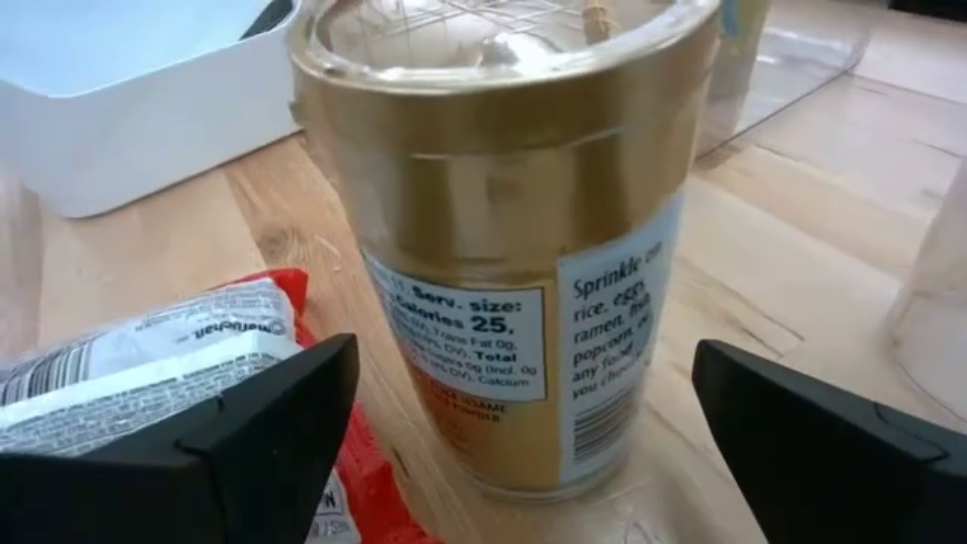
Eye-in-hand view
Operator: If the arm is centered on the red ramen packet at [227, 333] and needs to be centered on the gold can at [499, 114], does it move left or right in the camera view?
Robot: right
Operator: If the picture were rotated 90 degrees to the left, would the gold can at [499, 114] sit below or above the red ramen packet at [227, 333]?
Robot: above
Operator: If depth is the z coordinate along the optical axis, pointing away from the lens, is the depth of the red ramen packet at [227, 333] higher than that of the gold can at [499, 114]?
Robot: yes
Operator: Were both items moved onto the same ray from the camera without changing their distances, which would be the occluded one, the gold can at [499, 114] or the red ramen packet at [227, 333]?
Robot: the red ramen packet
